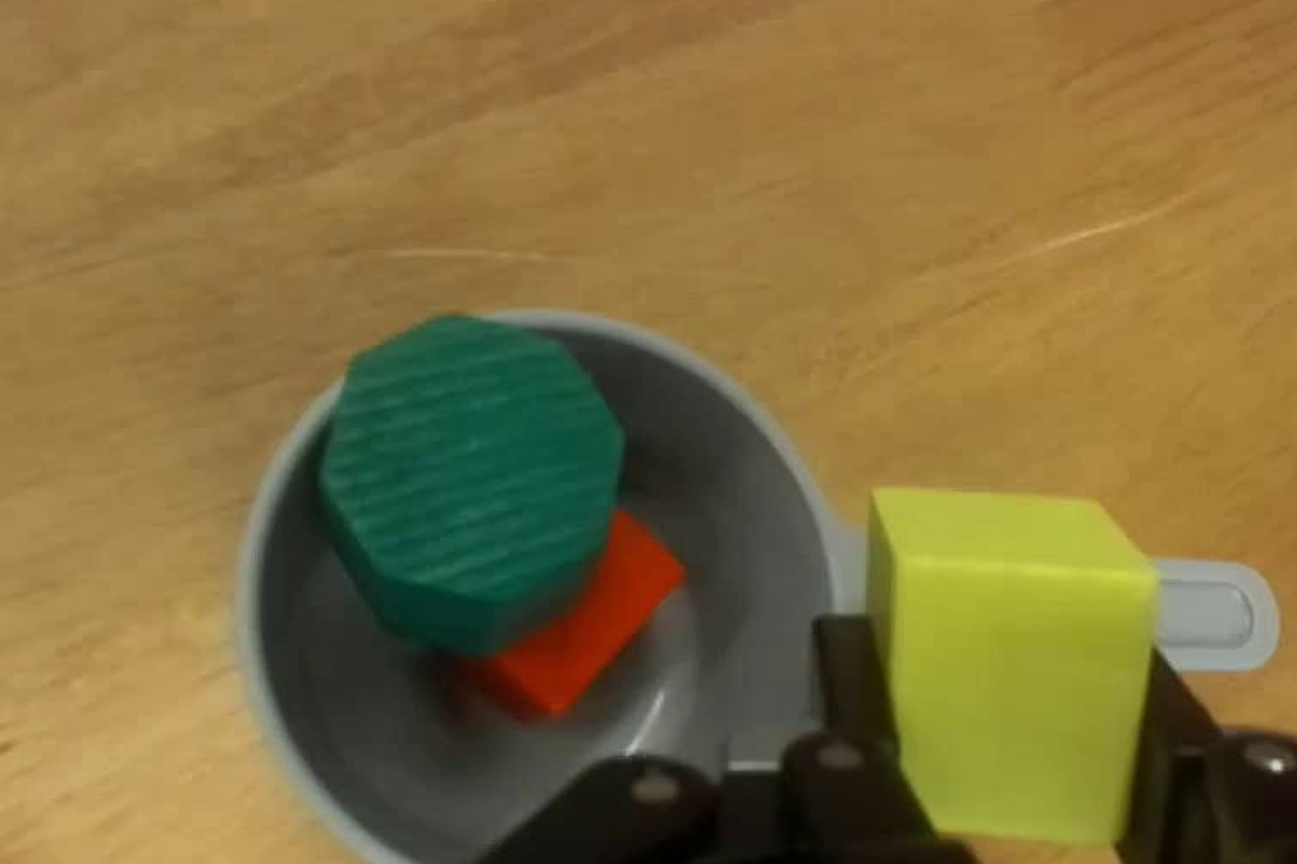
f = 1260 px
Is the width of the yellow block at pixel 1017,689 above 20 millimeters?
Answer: yes
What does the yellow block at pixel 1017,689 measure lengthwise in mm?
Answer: 44 millimeters
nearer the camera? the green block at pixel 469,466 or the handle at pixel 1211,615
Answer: the green block
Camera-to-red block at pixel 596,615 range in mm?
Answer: 200 millimeters
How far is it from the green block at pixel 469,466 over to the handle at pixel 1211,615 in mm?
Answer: 129 millimeters
